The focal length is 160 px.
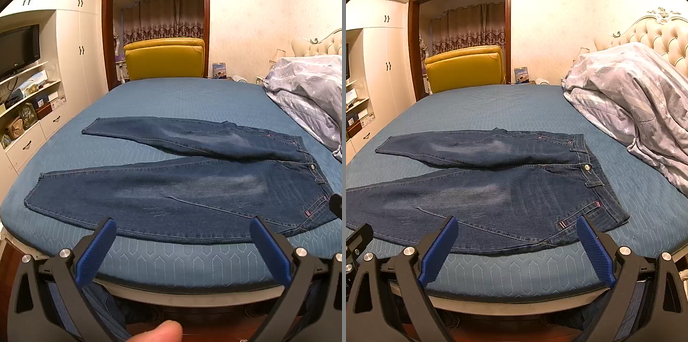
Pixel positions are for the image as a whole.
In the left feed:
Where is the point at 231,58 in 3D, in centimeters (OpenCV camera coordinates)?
(80.7, -159.4, 176.3)

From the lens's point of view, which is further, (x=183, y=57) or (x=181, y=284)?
(x=183, y=57)

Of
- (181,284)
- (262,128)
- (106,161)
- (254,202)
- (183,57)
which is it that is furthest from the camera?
(183,57)

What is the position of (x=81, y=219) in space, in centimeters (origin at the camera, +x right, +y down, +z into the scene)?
(-21.0, 10.9, 32.7)

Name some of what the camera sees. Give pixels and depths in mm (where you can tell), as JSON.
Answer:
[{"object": "yellow armchair", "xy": [166, 58], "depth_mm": 1363}, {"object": "TV", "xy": [10, 53]}, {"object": "blue bed cover", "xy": [179, 100], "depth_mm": 894}]

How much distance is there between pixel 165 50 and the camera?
129.0cm

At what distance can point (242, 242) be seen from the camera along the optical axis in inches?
10.93

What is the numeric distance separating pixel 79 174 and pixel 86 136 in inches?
10.61

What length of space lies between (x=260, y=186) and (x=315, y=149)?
473mm

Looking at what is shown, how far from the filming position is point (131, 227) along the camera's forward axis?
312mm

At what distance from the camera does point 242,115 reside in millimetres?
731

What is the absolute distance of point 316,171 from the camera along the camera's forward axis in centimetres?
36.0

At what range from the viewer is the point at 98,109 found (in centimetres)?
88.8

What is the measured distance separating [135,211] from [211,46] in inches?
92.67

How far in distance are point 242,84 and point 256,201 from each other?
60.14 inches

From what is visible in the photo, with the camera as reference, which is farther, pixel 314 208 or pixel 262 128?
pixel 262 128

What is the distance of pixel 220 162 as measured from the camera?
0.430 metres

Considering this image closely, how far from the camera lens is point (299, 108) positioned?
685mm
